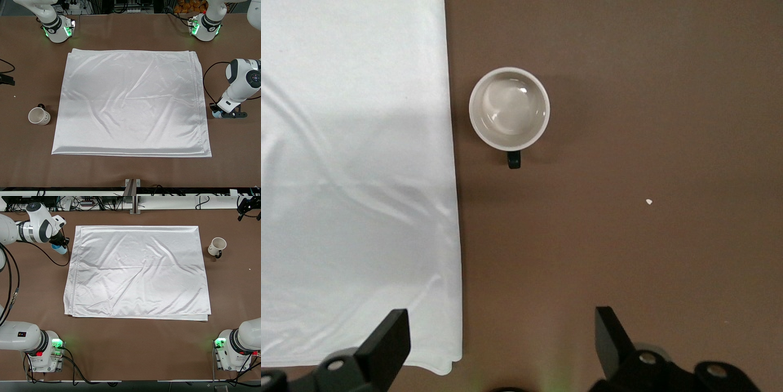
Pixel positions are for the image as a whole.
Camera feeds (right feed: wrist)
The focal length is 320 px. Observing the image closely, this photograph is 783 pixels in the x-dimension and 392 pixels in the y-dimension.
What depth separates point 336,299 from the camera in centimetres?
56.0

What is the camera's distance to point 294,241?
51.9 centimetres

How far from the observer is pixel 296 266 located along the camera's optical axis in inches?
21.10

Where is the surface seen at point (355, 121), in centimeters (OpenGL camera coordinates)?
(-24.4, 11.0, -45.4)

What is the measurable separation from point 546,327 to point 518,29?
495mm

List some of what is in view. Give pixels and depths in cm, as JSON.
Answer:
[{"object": "white mug", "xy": [509, 109], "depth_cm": 44.8}, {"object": "small white crumb", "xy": [649, 202], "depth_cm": 49.7}]

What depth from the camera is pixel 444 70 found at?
43.1cm

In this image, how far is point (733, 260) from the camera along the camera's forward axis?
1.747 ft

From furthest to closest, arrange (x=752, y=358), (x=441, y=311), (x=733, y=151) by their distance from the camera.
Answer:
(x=752, y=358), (x=441, y=311), (x=733, y=151)

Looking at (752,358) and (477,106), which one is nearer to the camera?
(477,106)

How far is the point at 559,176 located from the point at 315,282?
0.463 metres

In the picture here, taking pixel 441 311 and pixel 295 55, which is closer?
pixel 295 55

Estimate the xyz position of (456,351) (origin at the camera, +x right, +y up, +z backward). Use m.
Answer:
(-0.128, -0.293, -0.596)

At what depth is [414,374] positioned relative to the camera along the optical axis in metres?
0.626

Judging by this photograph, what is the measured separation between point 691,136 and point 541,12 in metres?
0.275

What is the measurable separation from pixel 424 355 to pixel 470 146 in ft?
1.373

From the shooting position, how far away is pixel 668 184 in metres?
0.487

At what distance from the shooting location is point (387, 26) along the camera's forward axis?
0.413m
